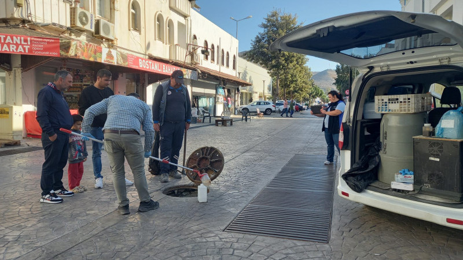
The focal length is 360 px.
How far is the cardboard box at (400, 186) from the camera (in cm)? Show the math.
Endpoints: (390, 185), (413, 187)
Real span ≈ 25.7 cm
Apparent span = √((413 - 390)² + (187 - 185)²) = 23 px
Distance from the camera = focal length × real span / apparent span = 360 × 25.7 / 23 = 402.3 cm
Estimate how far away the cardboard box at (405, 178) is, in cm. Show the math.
Endpoints: (394, 177), (413, 179)
Real span ≈ 21.3 cm
Apparent span = √((413 - 394)² + (179 - 177)²) = 19 px
Distance from the camera = focal length × real span / apparent span = 360 × 21.3 / 19 = 403.6 cm
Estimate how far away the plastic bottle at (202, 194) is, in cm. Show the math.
Endpoints: (202, 183), (202, 202)
Real span ≈ 26.2 cm
Apparent span = 202 - 183 = 19 px
Distance from the camera = focal length × real span / apparent span = 360 × 26.2 / 19 = 496.4 cm
